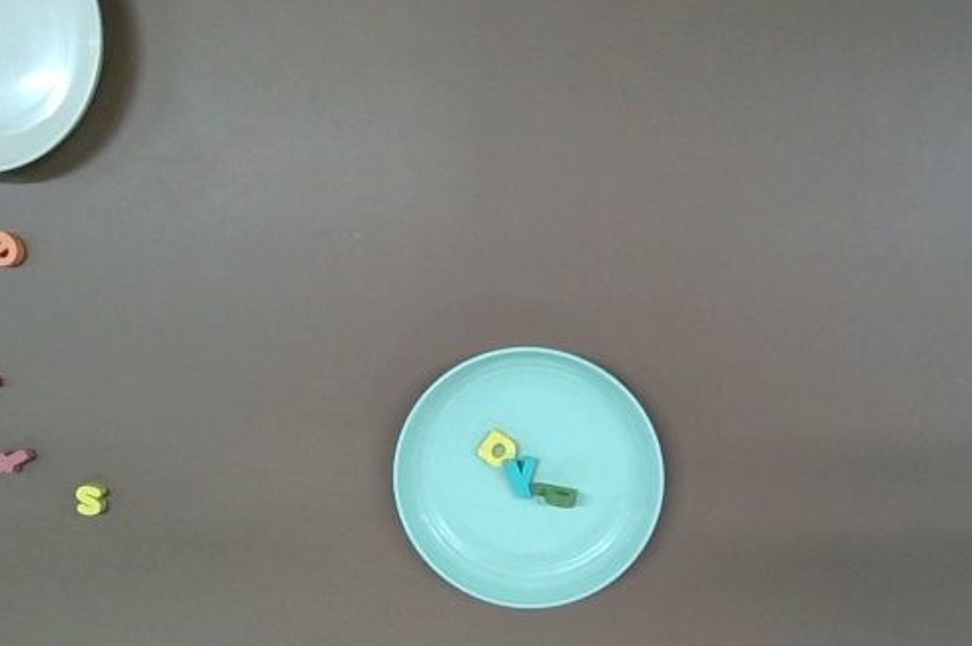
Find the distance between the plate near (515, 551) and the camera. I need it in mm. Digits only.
601
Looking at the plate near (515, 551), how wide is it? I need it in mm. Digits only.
199
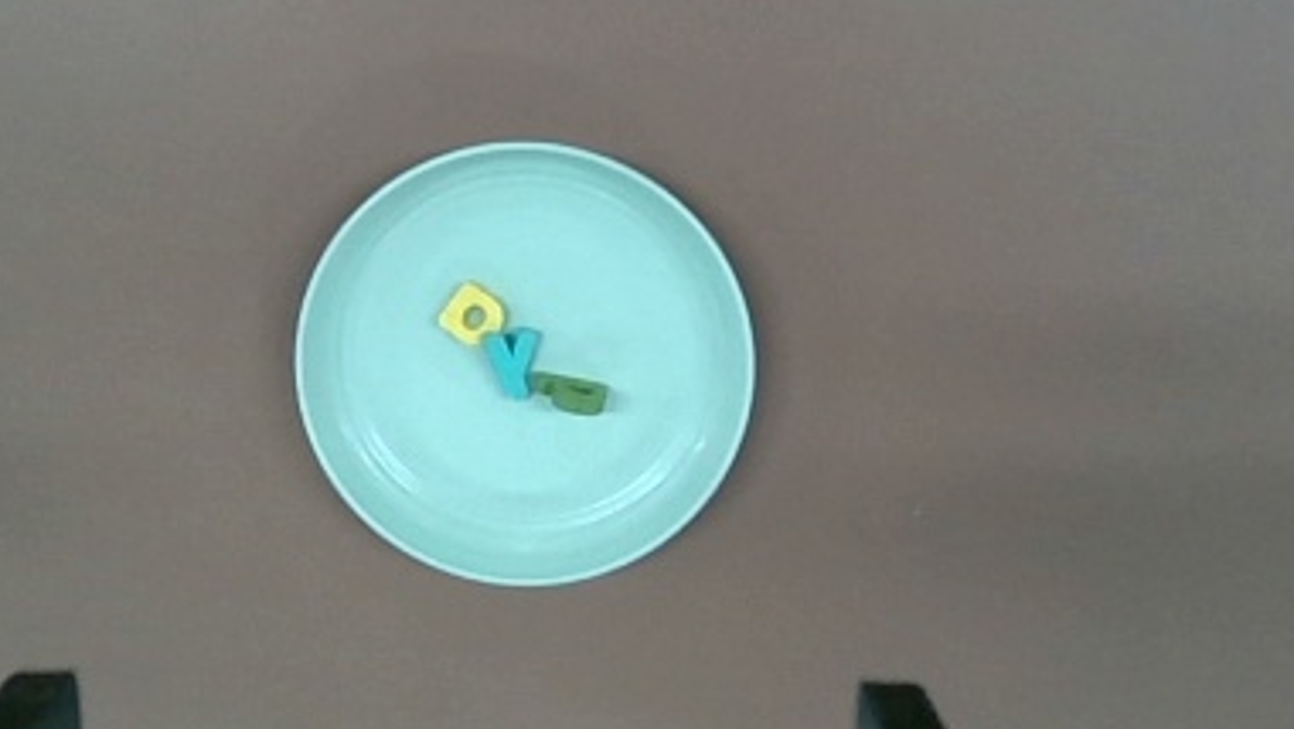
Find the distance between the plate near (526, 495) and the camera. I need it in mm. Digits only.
603
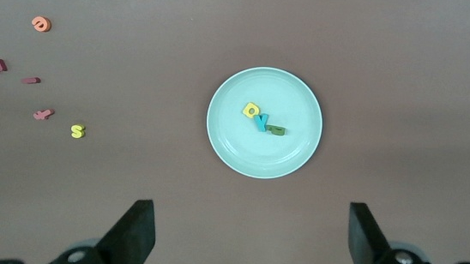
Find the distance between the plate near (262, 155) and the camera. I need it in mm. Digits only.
604
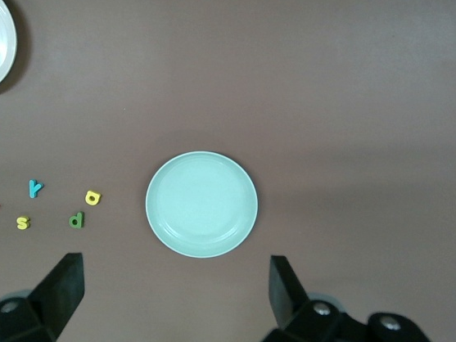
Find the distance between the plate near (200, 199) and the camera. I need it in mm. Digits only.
581
